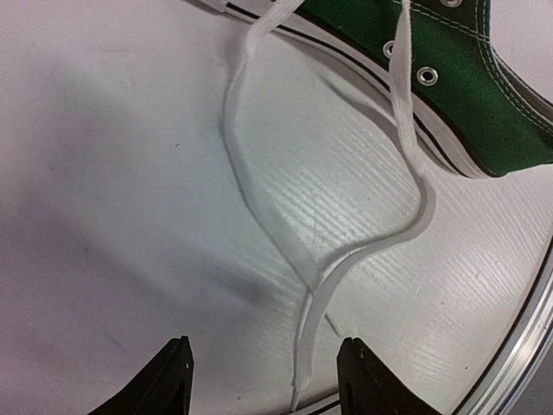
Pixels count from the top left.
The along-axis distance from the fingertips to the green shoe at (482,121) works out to 1.8 inches.
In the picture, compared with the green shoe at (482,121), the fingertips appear lower.
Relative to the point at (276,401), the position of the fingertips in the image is higher.
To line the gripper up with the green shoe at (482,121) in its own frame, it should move 3.7 inches to the right and 2.9 inches up.
